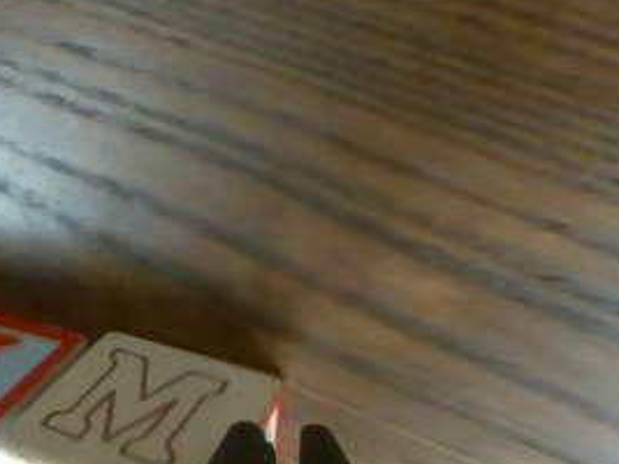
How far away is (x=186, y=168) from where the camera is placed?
107 millimetres

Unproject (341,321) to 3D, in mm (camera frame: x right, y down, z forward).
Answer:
(5, 13, 110)

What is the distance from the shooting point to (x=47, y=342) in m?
0.122

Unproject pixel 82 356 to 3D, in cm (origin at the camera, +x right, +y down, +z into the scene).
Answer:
(-3.7, 2.0, 12.3)

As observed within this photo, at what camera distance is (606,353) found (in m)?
0.099

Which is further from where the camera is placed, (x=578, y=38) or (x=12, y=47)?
(x=12, y=47)

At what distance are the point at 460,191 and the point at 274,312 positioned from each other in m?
0.034

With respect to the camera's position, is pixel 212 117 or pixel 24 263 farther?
pixel 24 263

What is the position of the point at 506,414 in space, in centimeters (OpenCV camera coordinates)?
(2.7, 2.5, 10.7)

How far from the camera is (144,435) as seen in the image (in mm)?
103

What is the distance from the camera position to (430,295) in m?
0.104

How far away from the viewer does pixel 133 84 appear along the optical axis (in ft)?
0.344

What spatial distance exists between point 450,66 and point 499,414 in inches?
1.94

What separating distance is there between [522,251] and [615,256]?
0.036ft

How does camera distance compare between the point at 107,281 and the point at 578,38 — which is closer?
the point at 578,38

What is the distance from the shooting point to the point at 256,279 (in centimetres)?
11.1

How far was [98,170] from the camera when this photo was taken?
112 mm

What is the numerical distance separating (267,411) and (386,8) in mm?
58

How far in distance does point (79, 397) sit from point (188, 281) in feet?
0.075

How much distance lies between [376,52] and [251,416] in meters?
0.053

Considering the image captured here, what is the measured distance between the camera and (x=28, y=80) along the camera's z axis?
0.361ft
